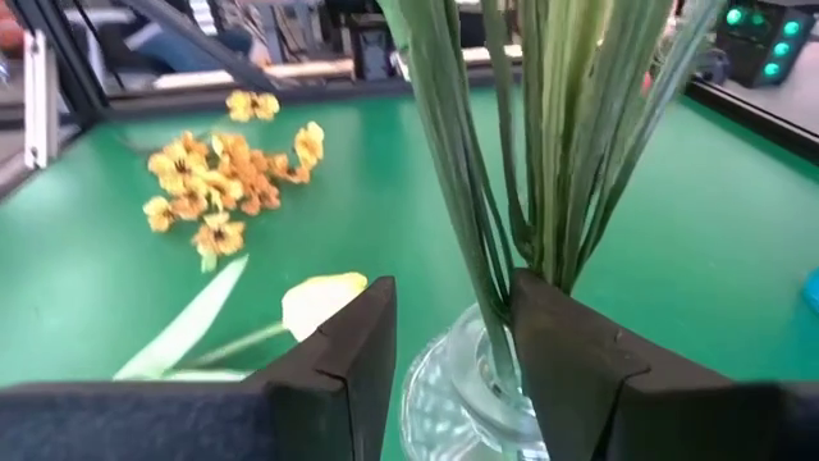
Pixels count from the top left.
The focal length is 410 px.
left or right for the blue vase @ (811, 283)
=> Right
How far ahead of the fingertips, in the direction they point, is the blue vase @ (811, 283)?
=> 11.4 cm
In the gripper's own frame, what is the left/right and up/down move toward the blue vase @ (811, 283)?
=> Right by 22.1 cm, down by 5.6 cm
